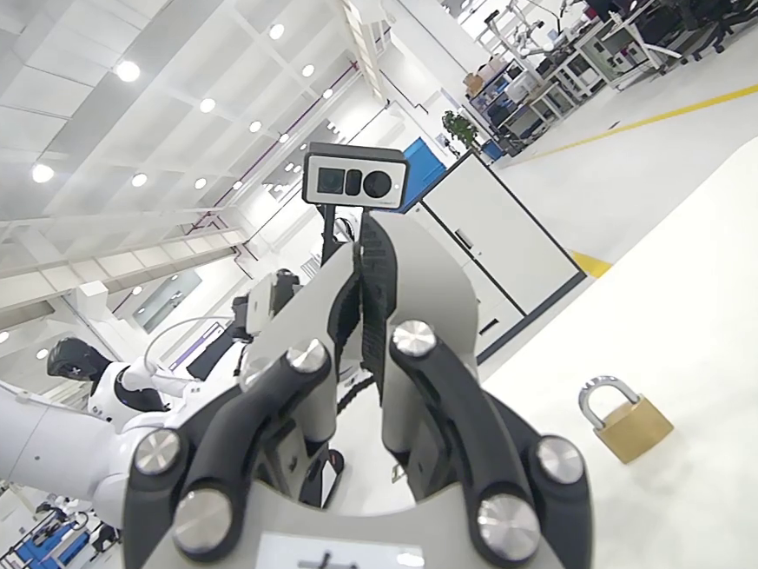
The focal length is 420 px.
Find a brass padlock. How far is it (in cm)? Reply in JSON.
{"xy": [634, 428], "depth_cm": 28.2}
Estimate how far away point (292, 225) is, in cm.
604.7
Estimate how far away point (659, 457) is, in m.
0.270
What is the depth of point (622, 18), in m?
4.187
